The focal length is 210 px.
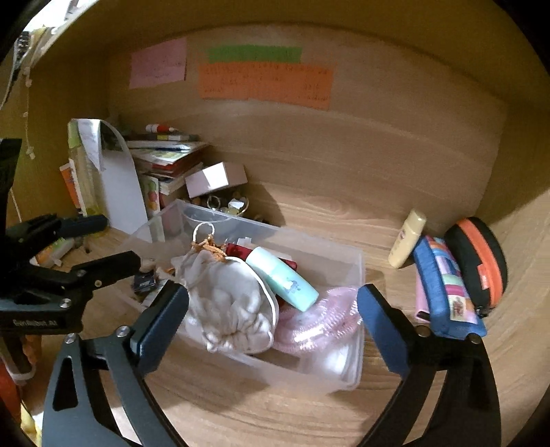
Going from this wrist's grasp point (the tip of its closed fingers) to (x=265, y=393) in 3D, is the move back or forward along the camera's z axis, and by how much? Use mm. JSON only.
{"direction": "forward", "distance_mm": 30}

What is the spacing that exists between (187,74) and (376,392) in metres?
0.514

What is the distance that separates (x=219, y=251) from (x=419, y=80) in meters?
0.342

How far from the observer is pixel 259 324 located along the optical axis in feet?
0.416

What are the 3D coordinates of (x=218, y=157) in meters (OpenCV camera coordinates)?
(-0.091, -0.121, 0.343)

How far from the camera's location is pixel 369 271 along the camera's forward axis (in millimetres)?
307

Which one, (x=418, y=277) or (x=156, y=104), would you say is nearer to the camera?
(x=418, y=277)

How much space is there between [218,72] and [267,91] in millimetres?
88

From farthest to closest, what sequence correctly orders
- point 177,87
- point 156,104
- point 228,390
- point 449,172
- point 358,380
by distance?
point 156,104 > point 177,87 > point 449,172 > point 228,390 > point 358,380

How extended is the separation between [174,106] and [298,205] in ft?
0.939

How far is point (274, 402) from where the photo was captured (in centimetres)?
15.1

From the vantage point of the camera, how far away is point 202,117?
30.7cm

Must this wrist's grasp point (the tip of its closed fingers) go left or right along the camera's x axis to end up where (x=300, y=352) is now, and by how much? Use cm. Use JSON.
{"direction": "right", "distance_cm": 2.1}

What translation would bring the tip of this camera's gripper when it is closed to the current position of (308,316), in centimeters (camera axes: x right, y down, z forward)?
(2.7, 3.0, 2.0)

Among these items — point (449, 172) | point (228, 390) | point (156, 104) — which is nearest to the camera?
point (228, 390)

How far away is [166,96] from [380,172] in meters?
0.388

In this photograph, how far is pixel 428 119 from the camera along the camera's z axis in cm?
21.6

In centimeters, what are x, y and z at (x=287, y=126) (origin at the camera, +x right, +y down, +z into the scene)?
(2.3, -15.2, 28.8)

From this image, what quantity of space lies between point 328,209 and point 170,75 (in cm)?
36.8

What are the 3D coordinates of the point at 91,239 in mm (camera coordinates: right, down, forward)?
(-337, 21, 291)

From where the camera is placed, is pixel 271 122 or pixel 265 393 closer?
pixel 265 393

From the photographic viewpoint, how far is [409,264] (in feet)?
1.062

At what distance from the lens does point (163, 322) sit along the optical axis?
0.077 metres

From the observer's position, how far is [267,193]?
1.173 ft

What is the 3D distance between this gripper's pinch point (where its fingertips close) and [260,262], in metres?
0.054

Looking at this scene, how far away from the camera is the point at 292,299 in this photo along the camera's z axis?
16.5 centimetres
